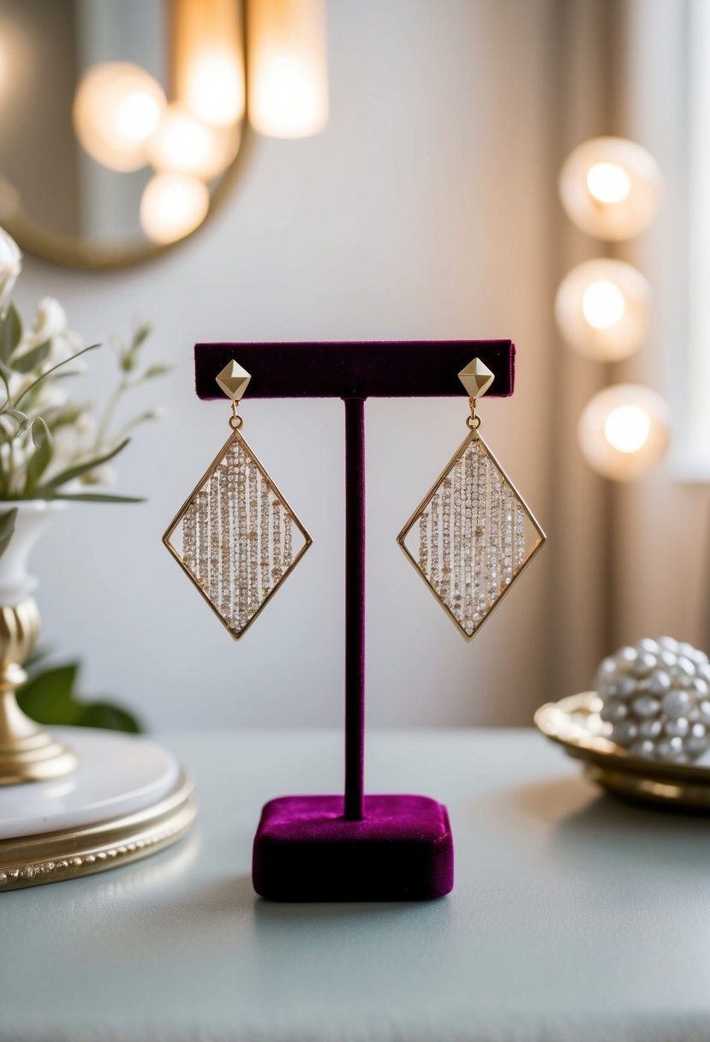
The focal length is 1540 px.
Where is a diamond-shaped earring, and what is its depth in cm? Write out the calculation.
Pixel: (472, 525)
Opposite edges: (465, 637), (478, 358)
Apparent span = sqrt((478 - 465)^2 + (637 - 358)^2) = 279 px
Physical span: about 6.1 cm
Distance = focal length * physical span / apparent span = 1540 * 6.1 / 279 = 33.7 cm
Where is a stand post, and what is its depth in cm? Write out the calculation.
Pixel: (353, 607)
Opposite edges: (353, 820), (356, 398)
Apparent span = sqrt((356 - 353)^2 + (820 - 398)^2) = 422 px
Physical span: about 9.3 cm
Distance = focal length * physical span / apparent span = 1540 * 9.3 / 422 = 33.9 cm
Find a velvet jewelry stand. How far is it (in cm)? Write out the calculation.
Pixel: (353, 819)
Opposite edges: (353, 344), (353, 898)
Apparent span = 898 - 344 = 554 px
Physical span: about 11.8 cm
Distance = focal length * physical span / apparent span = 1540 * 11.8 / 554 = 32.8 cm
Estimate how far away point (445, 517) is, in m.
0.334
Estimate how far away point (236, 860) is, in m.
0.355
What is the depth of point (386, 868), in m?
0.327
